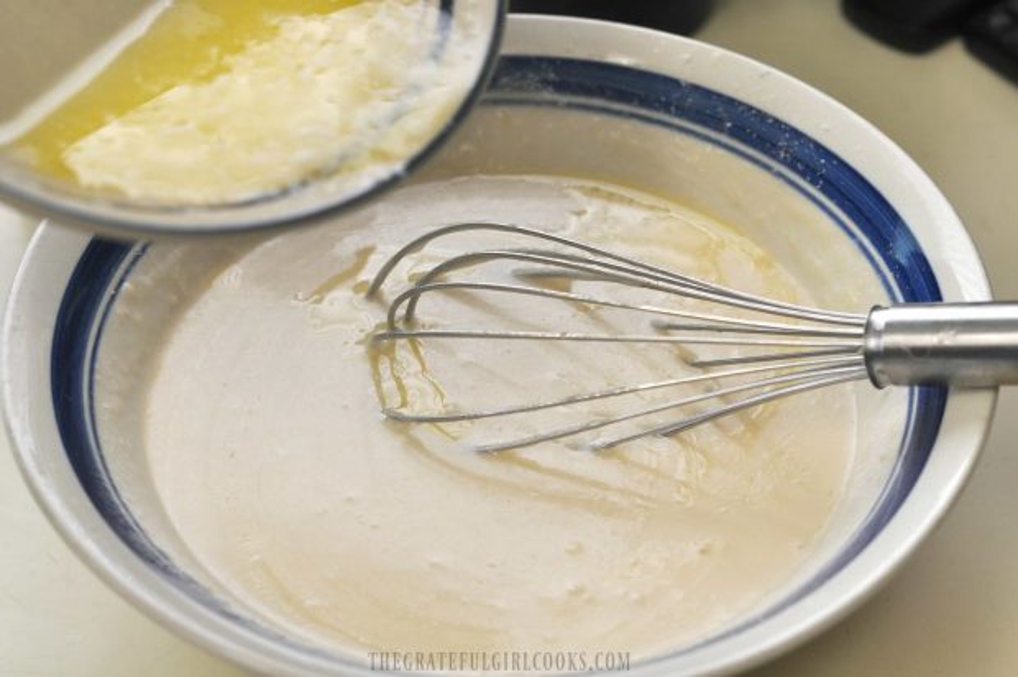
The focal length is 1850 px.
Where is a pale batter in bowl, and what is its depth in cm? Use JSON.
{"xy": [450, 506], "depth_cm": 52.8}
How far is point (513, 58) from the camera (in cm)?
59.4
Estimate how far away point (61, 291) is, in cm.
52.4
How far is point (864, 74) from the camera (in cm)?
68.5
